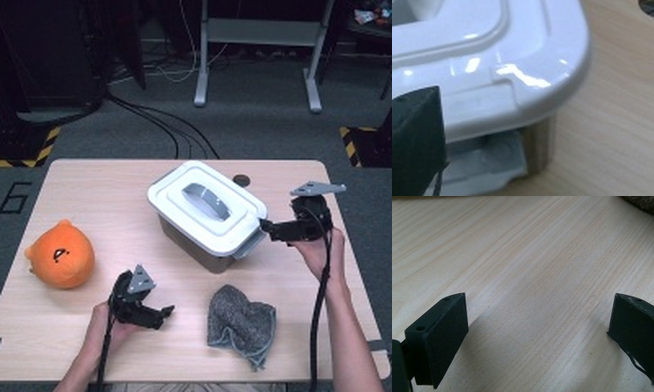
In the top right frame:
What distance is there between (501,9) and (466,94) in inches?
1.87

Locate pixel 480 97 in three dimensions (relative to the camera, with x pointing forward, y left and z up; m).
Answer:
(0.133, 0.016, 0.000)

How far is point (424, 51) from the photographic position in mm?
149

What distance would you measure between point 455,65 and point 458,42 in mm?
11

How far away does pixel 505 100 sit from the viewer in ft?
0.427

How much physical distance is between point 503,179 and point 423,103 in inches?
6.36

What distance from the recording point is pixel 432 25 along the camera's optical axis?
6.19 inches

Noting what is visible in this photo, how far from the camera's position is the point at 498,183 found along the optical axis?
23.7 centimetres

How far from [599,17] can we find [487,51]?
0.215 meters

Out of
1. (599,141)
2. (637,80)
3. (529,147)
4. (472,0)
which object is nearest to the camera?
(472,0)

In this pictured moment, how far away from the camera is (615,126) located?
0.862 feet

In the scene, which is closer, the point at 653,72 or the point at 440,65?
the point at 440,65

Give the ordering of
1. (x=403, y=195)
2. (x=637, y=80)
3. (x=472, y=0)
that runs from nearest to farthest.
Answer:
(x=403, y=195) < (x=472, y=0) < (x=637, y=80)

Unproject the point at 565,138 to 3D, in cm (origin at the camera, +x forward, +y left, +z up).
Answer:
(26.3, -3.4, -3.2)

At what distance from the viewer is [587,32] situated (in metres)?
0.143

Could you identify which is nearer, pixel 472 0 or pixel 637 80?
pixel 472 0

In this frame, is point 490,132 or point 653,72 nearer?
point 490,132

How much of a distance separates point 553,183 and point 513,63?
134mm

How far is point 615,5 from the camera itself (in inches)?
13.37

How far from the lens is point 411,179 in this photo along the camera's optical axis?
3.07 inches

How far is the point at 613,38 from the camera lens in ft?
1.029

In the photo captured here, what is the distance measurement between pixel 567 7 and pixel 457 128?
0.074 metres

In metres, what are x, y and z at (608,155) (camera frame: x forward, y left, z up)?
(0.250, -0.065, -0.044)
